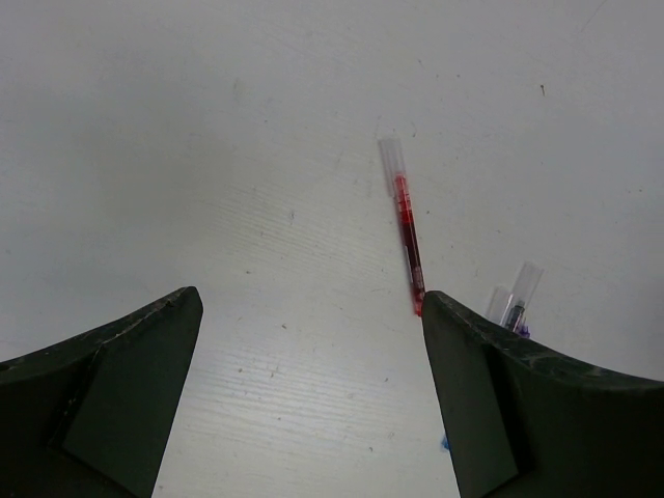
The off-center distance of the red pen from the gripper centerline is 2.2 inches right.
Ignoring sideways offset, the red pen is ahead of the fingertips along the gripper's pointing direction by 7.3 inches.
